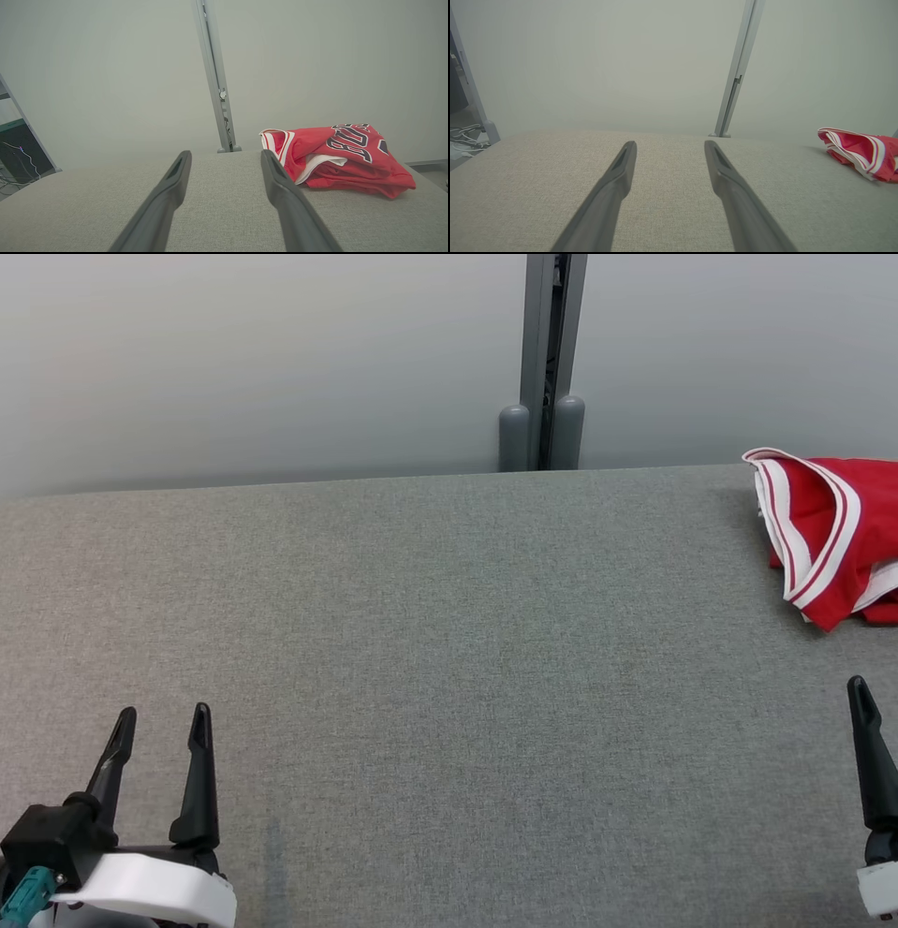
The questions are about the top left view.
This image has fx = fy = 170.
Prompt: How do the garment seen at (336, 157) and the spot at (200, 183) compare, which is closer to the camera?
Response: The garment seen at (336, 157) is closer to the camera.

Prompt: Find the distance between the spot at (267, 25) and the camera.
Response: It's about 59.3 cm away.

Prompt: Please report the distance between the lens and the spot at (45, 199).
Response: Its depth is about 44.0 cm.

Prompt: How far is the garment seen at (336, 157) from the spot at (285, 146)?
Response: roughly 8.1 cm

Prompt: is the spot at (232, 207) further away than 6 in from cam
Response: yes

